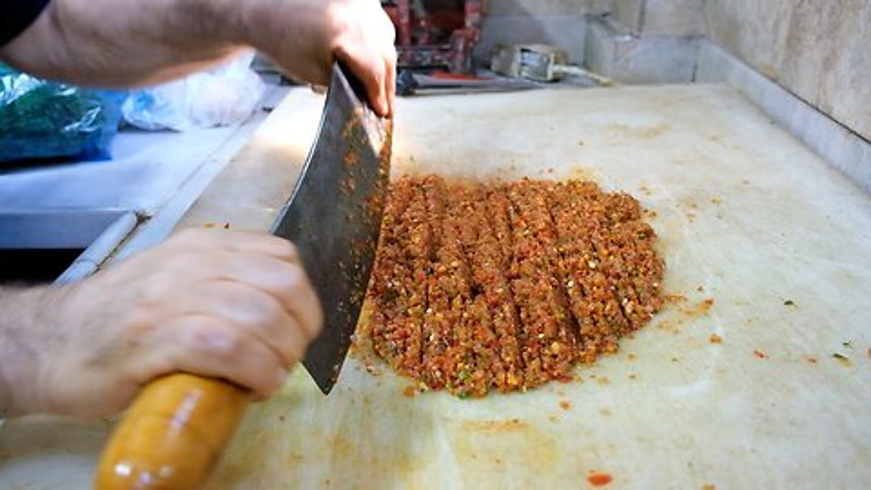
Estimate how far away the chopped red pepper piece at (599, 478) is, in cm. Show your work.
Endpoints: (587, 479), (612, 479)
Actual size ~ 2.7 cm
Size in pixels = 612 - 587 = 25 px
Focal length ~ 730 px
Distance from the camera = focal length * actual size / size in pixels = 730 * 2.7 / 25 = 78.8 cm
